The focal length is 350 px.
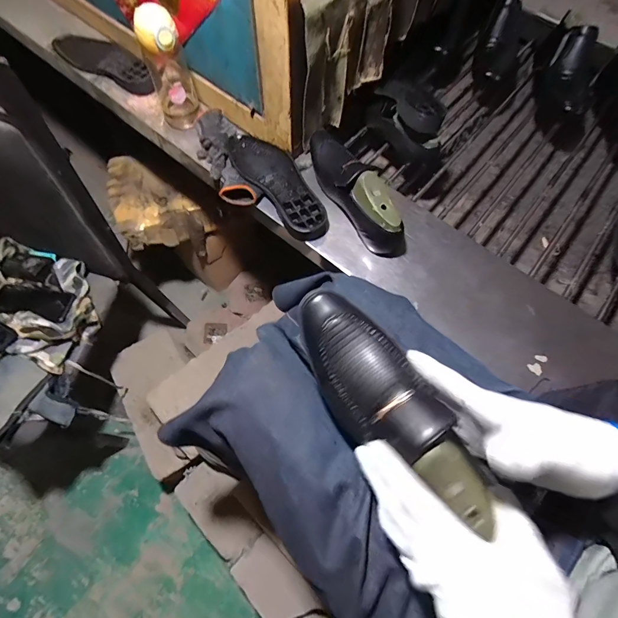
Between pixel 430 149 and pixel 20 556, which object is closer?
pixel 430 149

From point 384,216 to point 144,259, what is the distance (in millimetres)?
1139

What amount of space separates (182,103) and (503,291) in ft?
2.314

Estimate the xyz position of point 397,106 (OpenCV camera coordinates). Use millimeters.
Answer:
(173, -396, 677)

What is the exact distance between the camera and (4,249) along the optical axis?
0.862m

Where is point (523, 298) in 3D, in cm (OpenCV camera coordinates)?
(37.0, -1.8, 59.8)

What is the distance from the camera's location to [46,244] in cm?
83.0

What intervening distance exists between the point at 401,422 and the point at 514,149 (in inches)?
40.58

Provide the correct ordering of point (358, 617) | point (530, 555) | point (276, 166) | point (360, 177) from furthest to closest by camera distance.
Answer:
point (276, 166), point (360, 177), point (358, 617), point (530, 555)

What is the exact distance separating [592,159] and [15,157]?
135.6cm

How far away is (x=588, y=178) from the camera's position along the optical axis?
0.955 m

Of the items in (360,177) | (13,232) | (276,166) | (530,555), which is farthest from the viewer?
(13,232)

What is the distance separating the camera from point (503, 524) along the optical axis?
10.38 inches

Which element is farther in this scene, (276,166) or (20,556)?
(20,556)

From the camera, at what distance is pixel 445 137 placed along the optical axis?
939 mm

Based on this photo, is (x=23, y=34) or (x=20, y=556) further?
(x=20, y=556)

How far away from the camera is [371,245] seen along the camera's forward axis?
606mm

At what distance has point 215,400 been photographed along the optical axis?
40.4cm

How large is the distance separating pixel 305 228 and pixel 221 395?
321 millimetres

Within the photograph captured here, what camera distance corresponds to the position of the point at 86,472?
1.100m

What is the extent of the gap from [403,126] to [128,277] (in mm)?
744

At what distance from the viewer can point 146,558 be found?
100.1 centimetres

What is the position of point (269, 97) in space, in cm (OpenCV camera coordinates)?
(-6.8, -36.7, 60.0)
